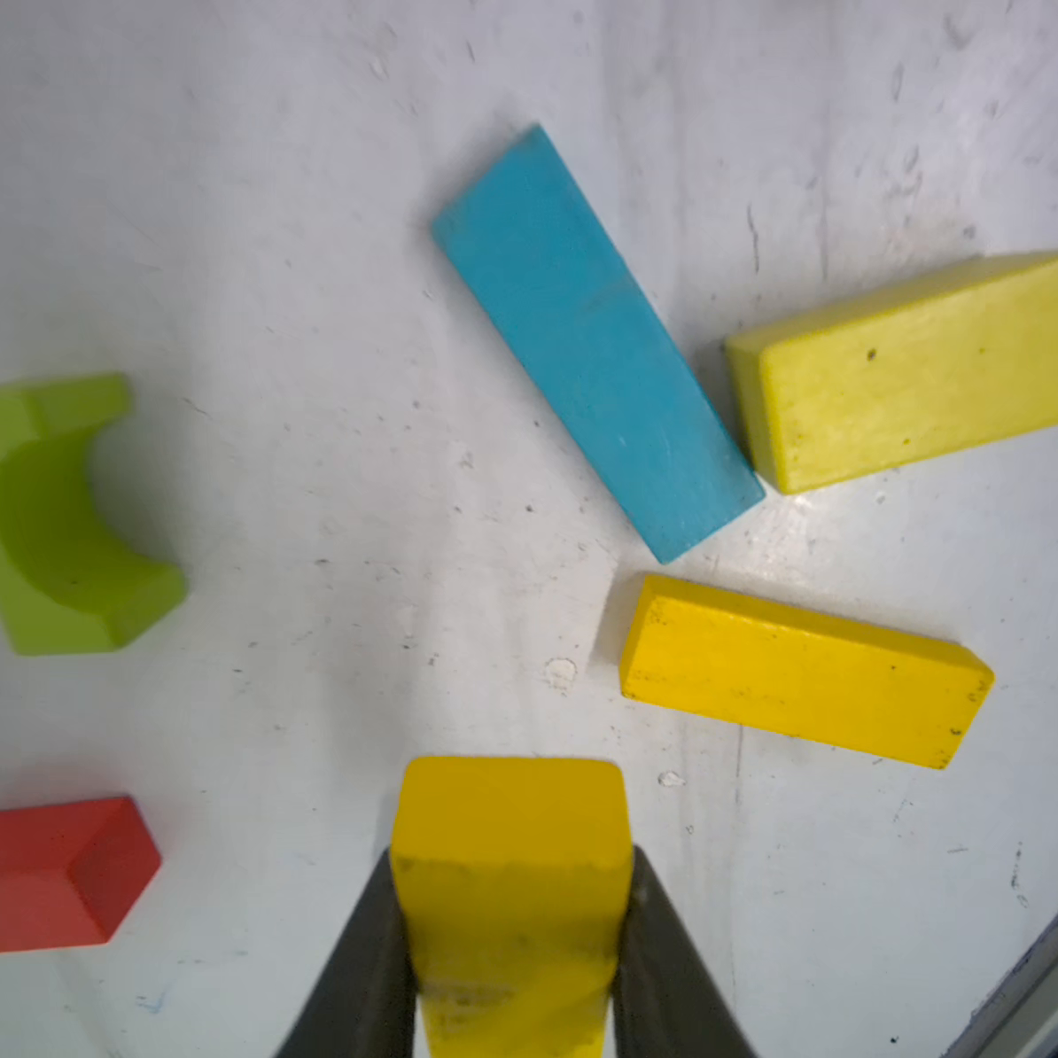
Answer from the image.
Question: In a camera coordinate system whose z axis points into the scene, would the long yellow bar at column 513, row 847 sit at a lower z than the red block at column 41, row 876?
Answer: Yes.

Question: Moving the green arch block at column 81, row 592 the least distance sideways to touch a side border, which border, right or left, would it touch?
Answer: Left.

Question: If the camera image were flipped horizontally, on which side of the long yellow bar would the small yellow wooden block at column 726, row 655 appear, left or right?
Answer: Left.

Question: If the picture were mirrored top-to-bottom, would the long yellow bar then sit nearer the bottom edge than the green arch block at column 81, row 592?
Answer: No.

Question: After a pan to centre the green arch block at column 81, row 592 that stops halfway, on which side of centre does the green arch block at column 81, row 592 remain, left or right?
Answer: Left.

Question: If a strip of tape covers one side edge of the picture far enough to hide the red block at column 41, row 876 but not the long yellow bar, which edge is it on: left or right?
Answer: Left.

